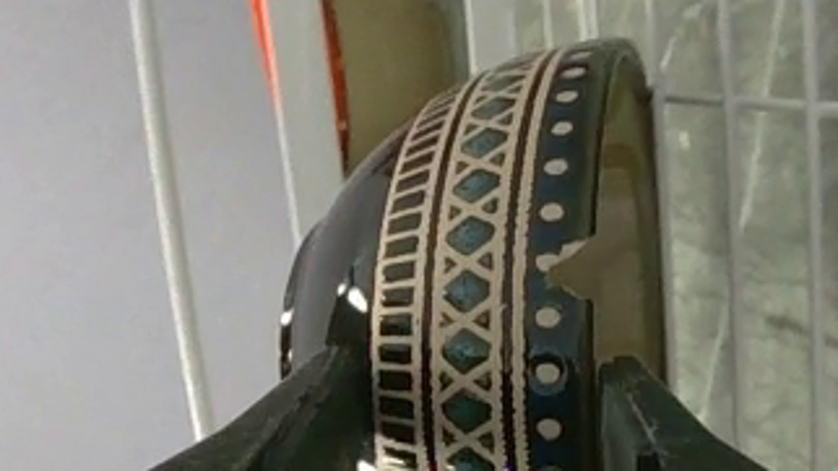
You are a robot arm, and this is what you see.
* **the dark bowl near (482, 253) axial distance ahead of gripper:** 0.010 m
